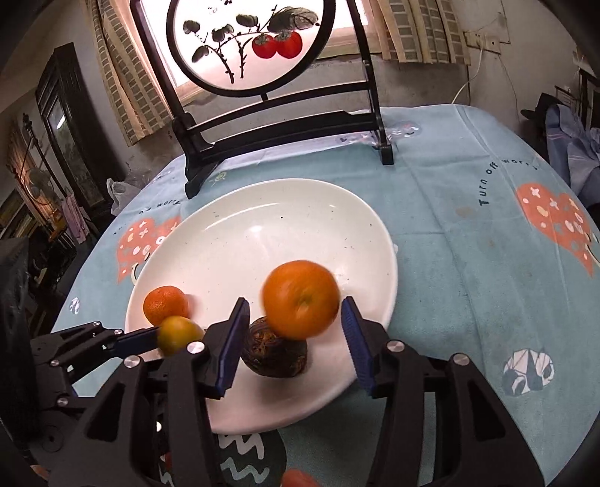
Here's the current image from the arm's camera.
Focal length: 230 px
the spot at pixel <261, 244> vs the spot at pixel <367, 160>, which is further away
[1] the spot at pixel <261, 244> [2] the spot at pixel <367, 160>
2
What distance separates the spot at pixel <464, 268> from the camera?
[1] 4 in [2] 6 in [3] 2 in
2
In this picture, how far from the camera is the spot at pixel <142, 296>?
[1] 36 in [2] 17 in [3] 4 in [4] 8 in
4
Estimate the camera's range to the spot at pixel <276, 209>.
[1] 10 in [2] 5 in
1
distance from camera to the spot at pixel <123, 265>?
[1] 12 in [2] 22 in [3] 44 in
1
